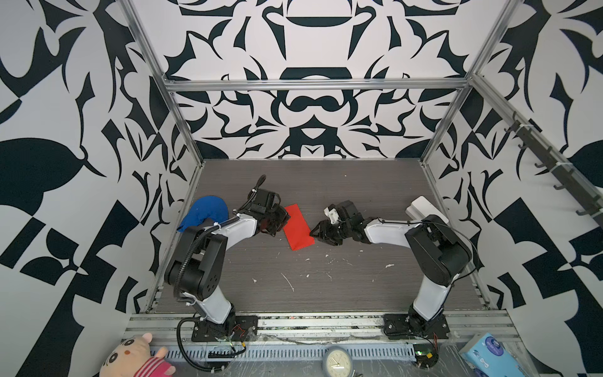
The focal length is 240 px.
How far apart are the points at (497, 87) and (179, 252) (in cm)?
111.3
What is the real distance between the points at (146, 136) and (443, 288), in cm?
103.0
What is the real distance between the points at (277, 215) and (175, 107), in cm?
65.7
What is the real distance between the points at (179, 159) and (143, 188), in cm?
28.7
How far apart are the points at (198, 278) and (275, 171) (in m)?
0.849
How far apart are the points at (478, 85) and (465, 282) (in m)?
0.725
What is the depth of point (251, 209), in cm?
76.2
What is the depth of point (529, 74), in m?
0.717
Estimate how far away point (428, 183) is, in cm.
119.7
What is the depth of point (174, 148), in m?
1.064
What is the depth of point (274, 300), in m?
0.817
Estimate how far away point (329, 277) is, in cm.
86.2
